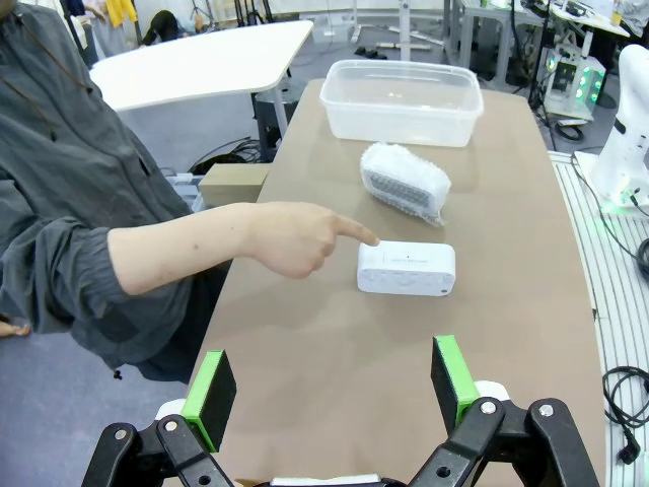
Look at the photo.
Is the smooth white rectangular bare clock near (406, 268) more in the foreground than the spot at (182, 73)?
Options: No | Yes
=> Yes
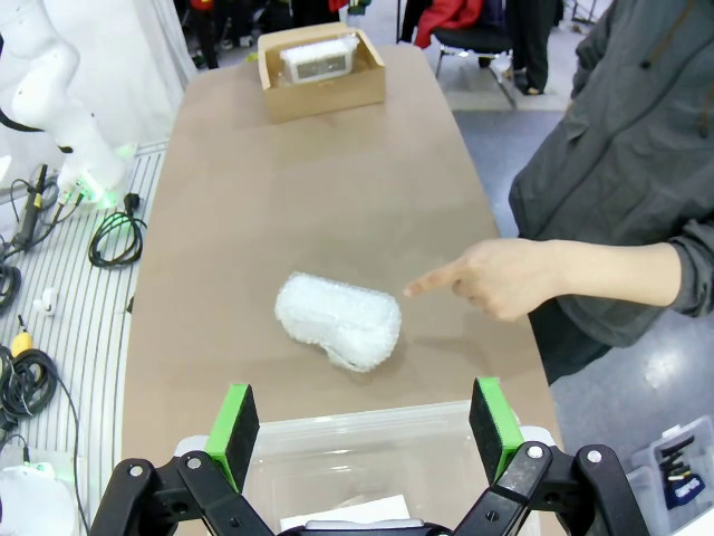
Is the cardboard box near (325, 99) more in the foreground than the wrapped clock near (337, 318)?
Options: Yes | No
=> No
